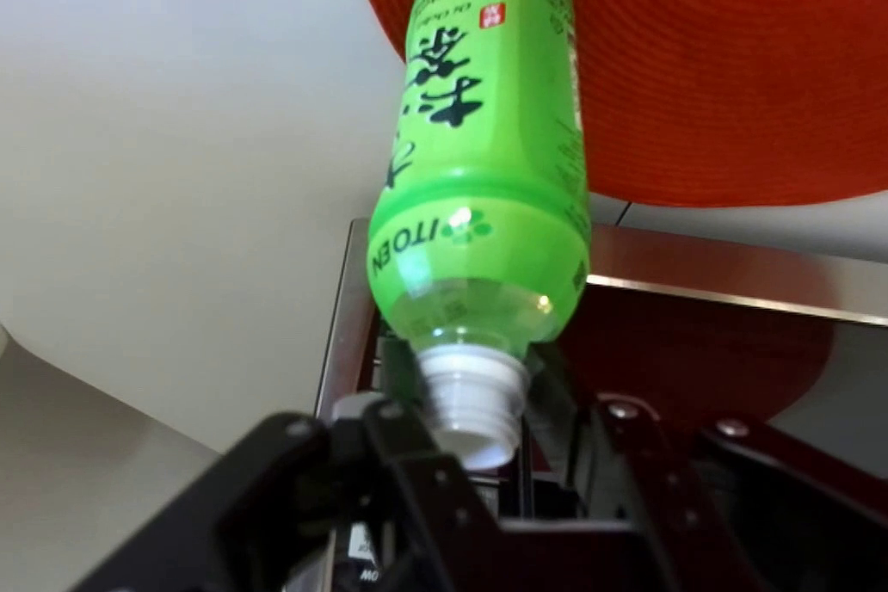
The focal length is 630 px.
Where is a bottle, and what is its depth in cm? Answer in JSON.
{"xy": [481, 222], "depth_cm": 16.6}
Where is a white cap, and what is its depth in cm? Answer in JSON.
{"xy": [477, 379], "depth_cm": 15.6}
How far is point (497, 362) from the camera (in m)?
0.159
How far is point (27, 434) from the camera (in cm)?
76.1
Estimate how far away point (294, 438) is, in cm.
11.5
